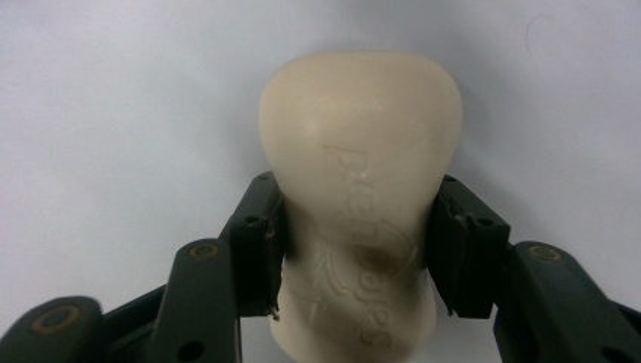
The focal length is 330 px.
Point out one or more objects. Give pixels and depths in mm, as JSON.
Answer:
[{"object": "cream soap", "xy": [360, 144], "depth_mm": 65}]

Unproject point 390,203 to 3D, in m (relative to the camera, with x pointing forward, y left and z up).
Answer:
(0.069, -0.015, -0.005)

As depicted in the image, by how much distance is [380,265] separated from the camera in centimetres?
7.4

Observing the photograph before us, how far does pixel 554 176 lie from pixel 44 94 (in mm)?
174

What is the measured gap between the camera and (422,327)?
0.270ft

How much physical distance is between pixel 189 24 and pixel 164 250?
0.254 ft

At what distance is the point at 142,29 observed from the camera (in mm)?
102

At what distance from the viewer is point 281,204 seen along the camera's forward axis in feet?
0.261

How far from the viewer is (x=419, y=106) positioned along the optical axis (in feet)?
0.214

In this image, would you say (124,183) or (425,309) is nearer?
(425,309)

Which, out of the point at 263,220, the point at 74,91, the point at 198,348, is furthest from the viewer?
the point at 74,91

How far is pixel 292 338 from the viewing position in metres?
0.082

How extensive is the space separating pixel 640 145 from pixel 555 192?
0.104 ft

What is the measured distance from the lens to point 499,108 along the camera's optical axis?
0.361 ft

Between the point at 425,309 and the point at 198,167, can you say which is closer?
the point at 425,309

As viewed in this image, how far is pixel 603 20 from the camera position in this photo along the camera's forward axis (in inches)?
4.12

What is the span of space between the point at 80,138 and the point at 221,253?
3.15 inches

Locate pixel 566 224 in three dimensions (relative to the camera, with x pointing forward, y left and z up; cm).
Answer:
(12.0, -9.1, -1.6)
